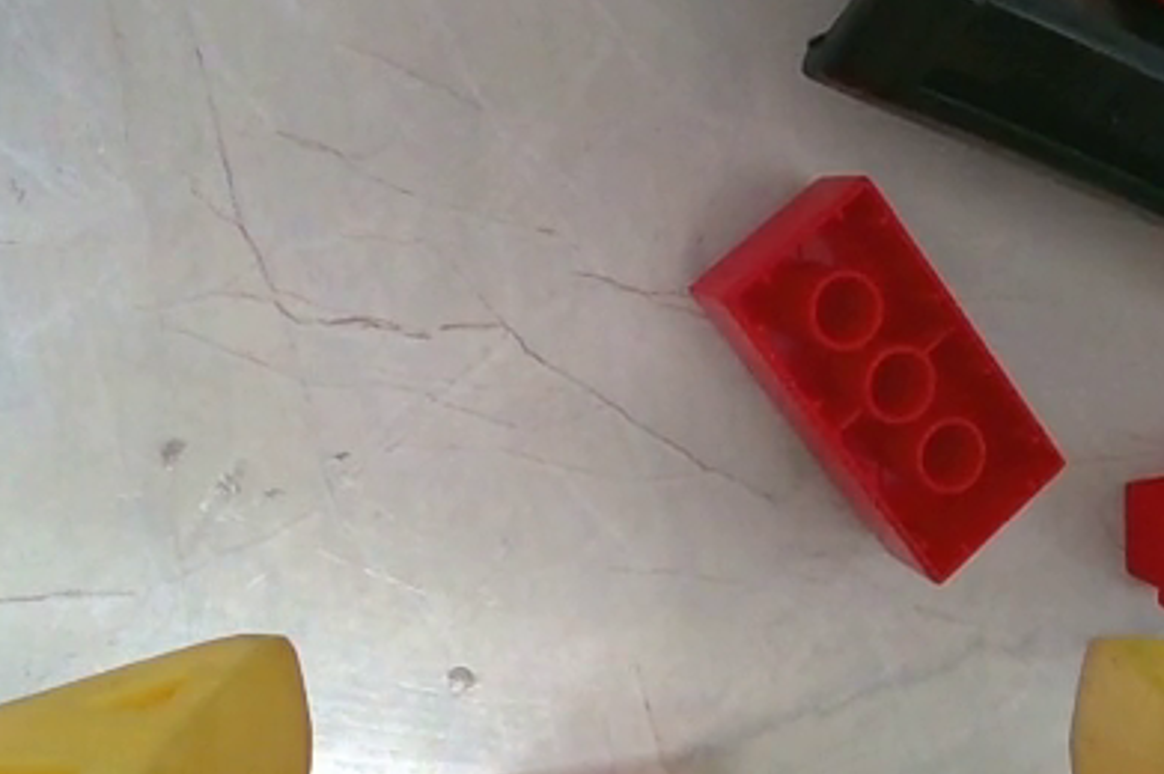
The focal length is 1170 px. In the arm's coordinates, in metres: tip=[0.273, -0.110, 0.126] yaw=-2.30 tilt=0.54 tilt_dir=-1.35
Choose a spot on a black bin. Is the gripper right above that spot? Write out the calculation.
Black bin: at (1144, 111)
Going straight down, the gripper lands at: (471, 461)
Offset right in the picture ≈ 0.099 m
Offset up in the picture ≈ 0.056 m
Picture right, in the arm's axes = (cos(yaw), sin(yaw)) = (cos(-2.30), sin(-2.30)) = (-0.666, -0.746)
Picture up, in the arm's axes = (-sin(yaw), cos(yaw)) = (0.746, -0.666)
Move = offset right × picture right + offset up × picture up = 0.099 × (-0.666, -0.746) + 0.056 × (0.746, -0.666) = (-0.024, -0.111) m
New position = tip + move = (0.273, -0.110) + (-0.024, -0.111) = (0.249, -0.221) m
Distance to move = √((-0.024)² + (-0.111)²) = 0.114 m
Lined up (within 0.02 m)? 0.114 ≥ 0.02, so no
